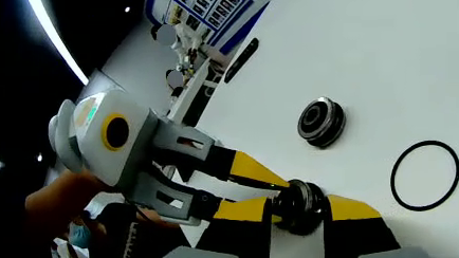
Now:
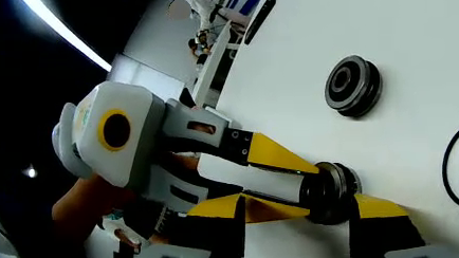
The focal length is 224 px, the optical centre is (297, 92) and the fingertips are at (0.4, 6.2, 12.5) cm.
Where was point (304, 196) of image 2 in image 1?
[276, 205]
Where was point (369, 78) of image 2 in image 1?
[334, 115]
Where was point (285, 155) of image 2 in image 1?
[262, 171]
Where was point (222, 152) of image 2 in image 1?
[206, 166]
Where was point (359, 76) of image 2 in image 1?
[326, 113]
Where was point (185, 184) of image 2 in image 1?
[172, 191]
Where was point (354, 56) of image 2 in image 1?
[324, 97]
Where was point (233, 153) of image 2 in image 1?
[216, 167]
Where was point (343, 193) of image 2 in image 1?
[309, 206]
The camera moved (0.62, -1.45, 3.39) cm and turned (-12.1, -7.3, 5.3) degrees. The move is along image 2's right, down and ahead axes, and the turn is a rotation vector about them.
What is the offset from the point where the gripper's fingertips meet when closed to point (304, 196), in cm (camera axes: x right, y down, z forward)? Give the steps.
In image 1: (276, 205)
Lens distortion: too large to triangulate
Depth by eye ≈ 13.7 cm
Right of the camera ≈ 0.5 cm
Down from the camera ≈ 6.8 cm
Offset = (right, down, depth) - fingertips = (0.5, 6.8, 13.7) - (0.4, 6.2, 12.5) = (0.1, 0.6, 1.2) cm
Would the fingertips close on that exact spot? maybe
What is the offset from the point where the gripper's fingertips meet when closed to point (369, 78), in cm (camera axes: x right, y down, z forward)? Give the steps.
In image 1: (334, 115)
Lens distortion: small
Without the rotation = (334, 115) rotated by (12.1, 7.3, -5.3) degrees = (364, 62)
Parallax in y = 62 - 78 = -16 px
Pixels from centre = 62 - 92 = -30 px
Depth = (focal length × move down - pixels from centre × move ahead) / parallax = (224 × (-1.45) - (-30) × 3.39) / (-16) = (-324.8 - (-101.7)) / (-16) = -223.1 / (-16) = 13.9 cm
Right of the camera ≈ 4.7 cm
Down from the camera ≈ -0.9 cm
Offset = (right, down, depth) - fingertips = (4.7, -0.9, 13.9) - (0.4, 6.2, 12.5) = (4.3, -7.1, 1.4) cm
Would the fingertips close on that exact spot? no
